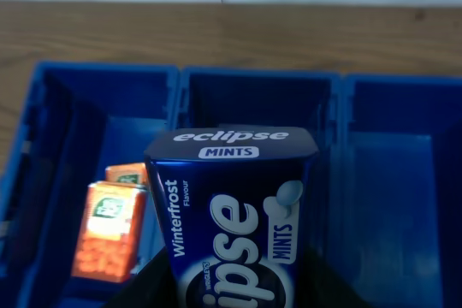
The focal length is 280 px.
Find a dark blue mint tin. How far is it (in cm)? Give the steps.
Pixel: (228, 174)
Endpoints: (158, 217), (301, 217)
Apparent span = 301 - 158 = 143 px
Physical span ≈ 3.2 cm
Depth = focal length × physical span / apparent span = 280 × 3.2 / 143 = 6.3 cm
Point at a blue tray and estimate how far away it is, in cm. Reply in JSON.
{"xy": [412, 219], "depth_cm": 21.4}
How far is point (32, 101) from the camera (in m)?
0.17
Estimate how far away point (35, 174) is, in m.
0.18
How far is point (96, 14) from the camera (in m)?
0.29
